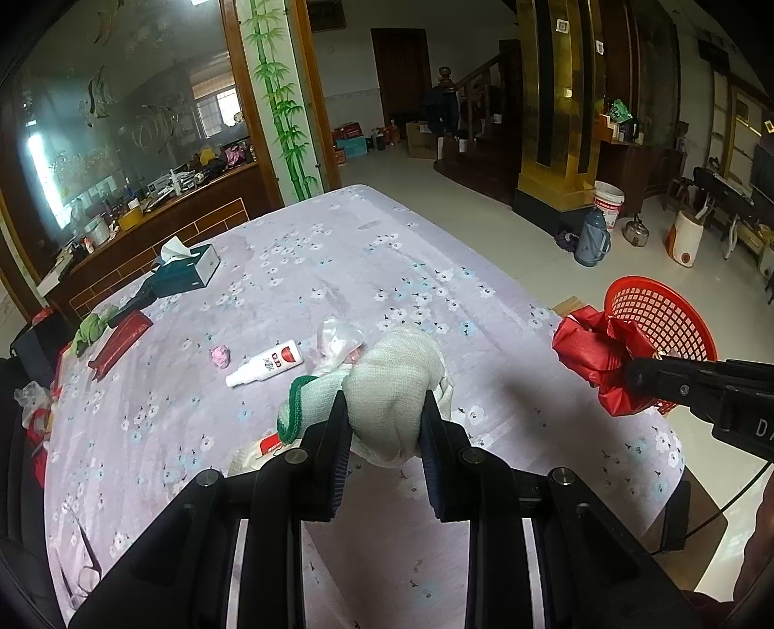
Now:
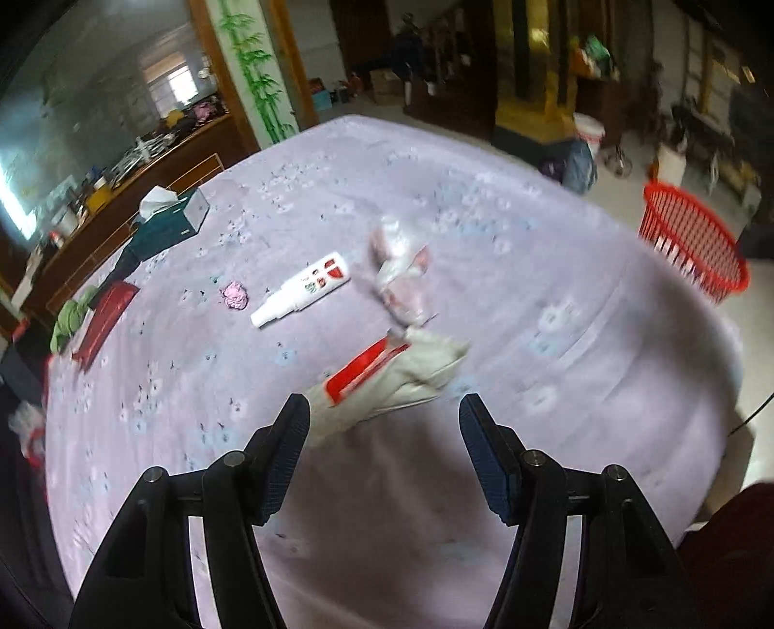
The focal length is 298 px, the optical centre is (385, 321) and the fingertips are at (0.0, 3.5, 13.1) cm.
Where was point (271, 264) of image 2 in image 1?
[251, 335]
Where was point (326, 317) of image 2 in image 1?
[278, 390]
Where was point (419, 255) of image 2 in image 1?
[352, 354]
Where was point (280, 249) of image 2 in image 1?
[261, 323]
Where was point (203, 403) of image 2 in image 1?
[184, 432]
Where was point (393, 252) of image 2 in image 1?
[327, 352]
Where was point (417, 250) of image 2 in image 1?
[350, 350]
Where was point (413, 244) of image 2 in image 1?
[346, 346]
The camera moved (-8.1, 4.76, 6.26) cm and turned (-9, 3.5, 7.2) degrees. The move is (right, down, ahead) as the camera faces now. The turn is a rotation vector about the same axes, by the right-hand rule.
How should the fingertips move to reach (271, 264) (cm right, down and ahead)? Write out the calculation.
Match in image 1: (251, 335)
Lens distortion: too large to triangulate
Depth by eye ≈ 31.0 cm
Right of the camera ≈ -12.7 cm
Down from the camera ≈ -6.3 cm
Offset = (right, down, depth) − fingertips = (-12.7, -6.3, 31.0) − (0.0, 3.5, 13.1) = (-12.7, -9.8, 17.9) cm
Is that point where the fingertips would close? no
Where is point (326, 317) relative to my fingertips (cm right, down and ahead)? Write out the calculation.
Match in image 1: (278, 390)
Lens distortion: too large to triangulate
Depth by eye ≈ 25.4 cm
Right of the camera = (x − centre x) × depth / focal length = (326 − 385) × 25.4 / 298 = -5.0 cm
Down from the camera = (y − centre y) × depth / focal length = (317 − 321) × 25.4 / 298 = -0.3 cm
Offset = (right, down, depth) − fingertips = (-5.0, -0.3, 25.4) − (0.0, 3.5, 13.1) = (-5.0, -3.8, 12.3) cm
Is that point where the fingertips would close? no
